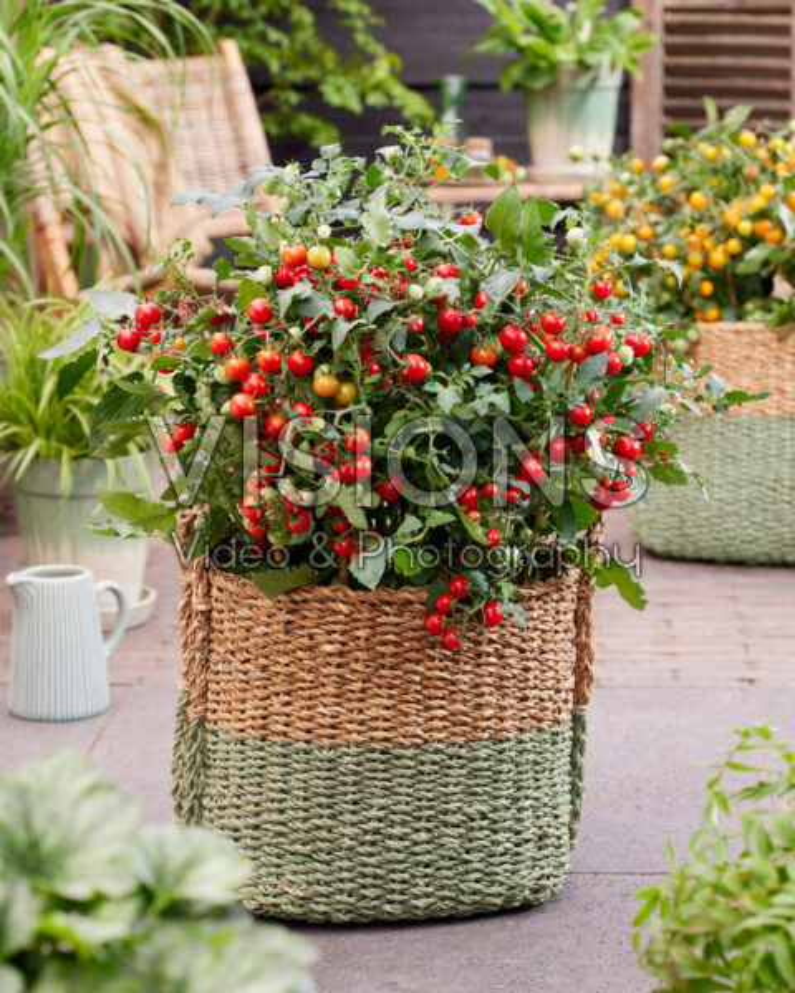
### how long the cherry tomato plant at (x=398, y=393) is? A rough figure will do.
52 centimeters

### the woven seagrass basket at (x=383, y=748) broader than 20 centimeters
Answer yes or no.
yes

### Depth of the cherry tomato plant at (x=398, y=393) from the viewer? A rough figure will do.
170 centimeters

